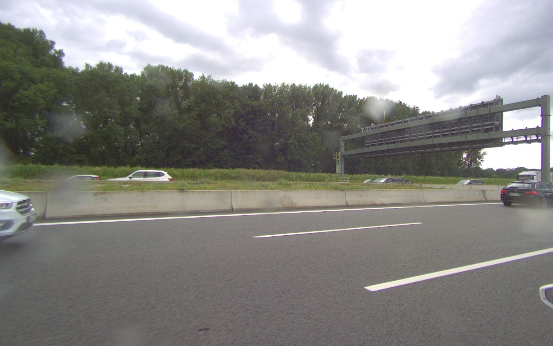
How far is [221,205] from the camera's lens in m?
11.3

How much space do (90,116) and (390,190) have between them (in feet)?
218

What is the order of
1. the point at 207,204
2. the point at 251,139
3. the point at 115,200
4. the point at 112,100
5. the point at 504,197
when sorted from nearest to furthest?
the point at 115,200, the point at 207,204, the point at 504,197, the point at 112,100, the point at 251,139

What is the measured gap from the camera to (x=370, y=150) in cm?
5120

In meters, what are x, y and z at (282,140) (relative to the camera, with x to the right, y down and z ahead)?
(0.97, -9.29, 78.78)

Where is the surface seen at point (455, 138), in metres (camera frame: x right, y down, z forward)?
(22.86, -4.59, 36.73)

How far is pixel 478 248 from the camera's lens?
600 cm

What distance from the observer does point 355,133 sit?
53.1 metres

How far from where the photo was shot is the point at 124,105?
67.3 m

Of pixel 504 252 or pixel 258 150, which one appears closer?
pixel 504 252

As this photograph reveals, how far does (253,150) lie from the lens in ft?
261

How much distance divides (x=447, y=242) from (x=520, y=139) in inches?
1356

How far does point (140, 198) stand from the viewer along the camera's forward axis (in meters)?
10.1

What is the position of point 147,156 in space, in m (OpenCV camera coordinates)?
(-30.40, -4.00, 65.47)

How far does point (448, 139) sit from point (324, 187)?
3141 centimetres

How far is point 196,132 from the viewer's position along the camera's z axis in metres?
71.4

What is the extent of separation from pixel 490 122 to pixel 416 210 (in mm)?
31208

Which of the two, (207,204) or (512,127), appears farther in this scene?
(512,127)

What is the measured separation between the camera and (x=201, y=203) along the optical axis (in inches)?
433

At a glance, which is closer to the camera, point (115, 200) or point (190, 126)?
point (115, 200)

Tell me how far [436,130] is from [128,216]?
141 feet

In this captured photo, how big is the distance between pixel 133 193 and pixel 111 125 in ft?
200

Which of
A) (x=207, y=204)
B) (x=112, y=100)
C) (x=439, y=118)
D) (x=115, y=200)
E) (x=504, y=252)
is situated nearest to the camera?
(x=504, y=252)
